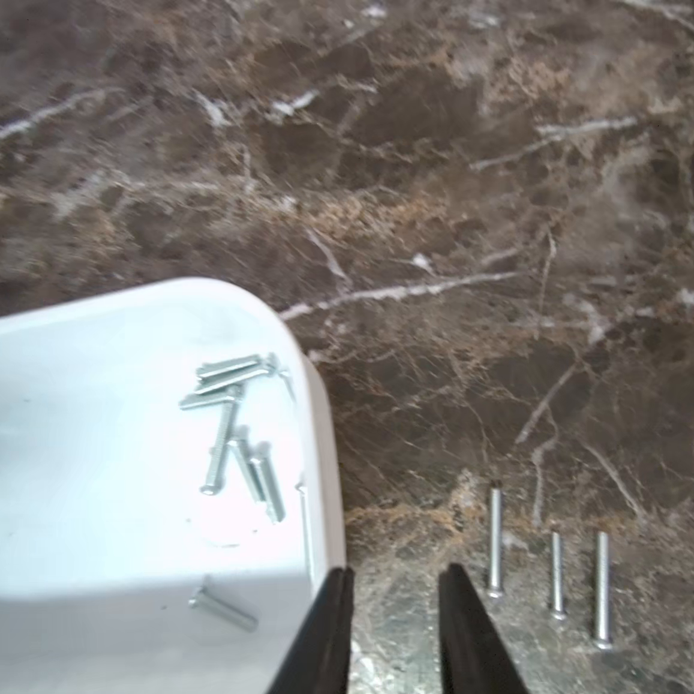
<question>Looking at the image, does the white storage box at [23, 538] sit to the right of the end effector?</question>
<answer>nope</answer>
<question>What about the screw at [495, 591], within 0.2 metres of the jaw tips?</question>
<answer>yep</answer>
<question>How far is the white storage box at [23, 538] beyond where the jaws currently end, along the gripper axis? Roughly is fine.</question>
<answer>9 centimetres</answer>
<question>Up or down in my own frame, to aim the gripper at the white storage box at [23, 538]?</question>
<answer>down</answer>
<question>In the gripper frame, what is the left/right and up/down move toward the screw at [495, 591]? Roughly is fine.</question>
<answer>5 centimetres right and 8 centimetres down</answer>
